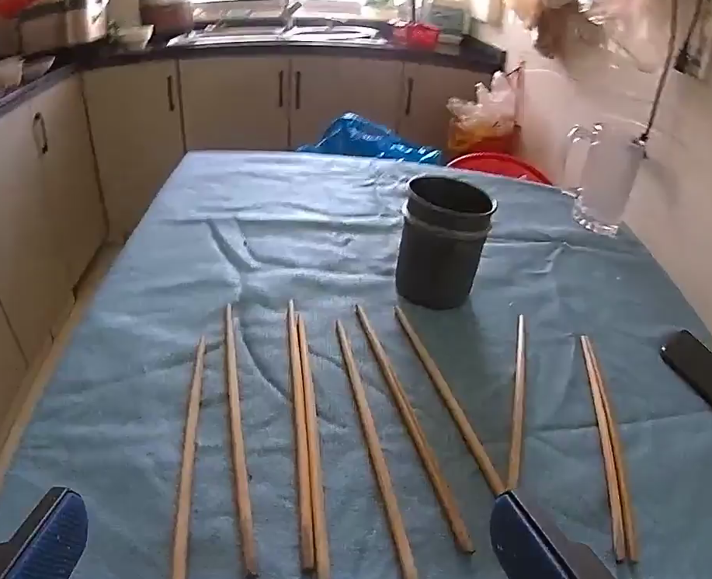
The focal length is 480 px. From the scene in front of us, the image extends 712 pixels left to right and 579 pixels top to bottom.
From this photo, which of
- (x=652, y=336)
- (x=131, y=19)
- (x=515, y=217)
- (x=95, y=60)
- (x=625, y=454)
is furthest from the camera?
(x=131, y=19)

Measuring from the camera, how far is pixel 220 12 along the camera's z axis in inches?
70.33

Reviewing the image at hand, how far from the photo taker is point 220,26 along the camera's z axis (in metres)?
1.742

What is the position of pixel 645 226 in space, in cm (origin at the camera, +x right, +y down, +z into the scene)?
(56.9, -13.9, 80.8)

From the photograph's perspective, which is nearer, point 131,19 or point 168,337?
point 168,337

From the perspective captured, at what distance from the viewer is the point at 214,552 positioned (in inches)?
9.06

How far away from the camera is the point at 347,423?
32.4 centimetres

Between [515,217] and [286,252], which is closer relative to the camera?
[286,252]

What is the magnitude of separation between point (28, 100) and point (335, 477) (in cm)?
134.3

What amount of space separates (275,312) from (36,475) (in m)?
0.238

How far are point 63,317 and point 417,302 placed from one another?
4.530ft

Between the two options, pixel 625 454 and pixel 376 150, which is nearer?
pixel 625 454

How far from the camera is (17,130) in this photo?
101.1 cm

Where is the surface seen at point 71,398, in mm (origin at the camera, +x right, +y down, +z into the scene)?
(-209, 76, 301)

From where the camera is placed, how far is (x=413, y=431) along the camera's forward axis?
0.320 meters

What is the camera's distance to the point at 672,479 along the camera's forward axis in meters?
0.308

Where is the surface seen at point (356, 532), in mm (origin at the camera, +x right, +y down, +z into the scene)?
(4, 142, 256)

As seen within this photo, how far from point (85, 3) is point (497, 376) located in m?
1.673

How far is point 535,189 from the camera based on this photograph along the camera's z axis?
739mm

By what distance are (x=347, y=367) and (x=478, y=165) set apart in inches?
35.42

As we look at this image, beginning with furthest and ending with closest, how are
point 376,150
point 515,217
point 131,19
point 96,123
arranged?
point 131,19
point 96,123
point 376,150
point 515,217

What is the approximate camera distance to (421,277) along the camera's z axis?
42.9cm

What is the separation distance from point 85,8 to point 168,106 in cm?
48.5
